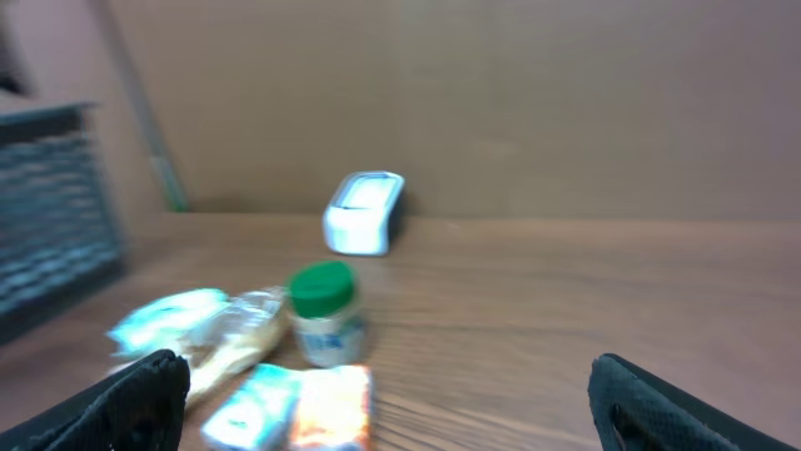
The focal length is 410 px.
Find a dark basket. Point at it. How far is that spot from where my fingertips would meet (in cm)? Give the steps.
Where the fingertips would meet: pixel (396, 373), depth ≈ 9.5 cm
Dark basket: pixel (59, 238), depth ≈ 58.2 cm
Forward = object depth − fingertip depth = 58.2 − 9.5 = 48.7 cm
Right of the fingertips ≈ -48.9 cm
Down from the fingertips ≈ -1.3 cm
Total distance = √(forward² + right² + down²) = √(48.7² + (-48.9)² + (-1.3)²) = 69.0 cm
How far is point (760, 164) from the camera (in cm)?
47.2
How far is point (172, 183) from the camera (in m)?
1.025
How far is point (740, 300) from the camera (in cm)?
37.5
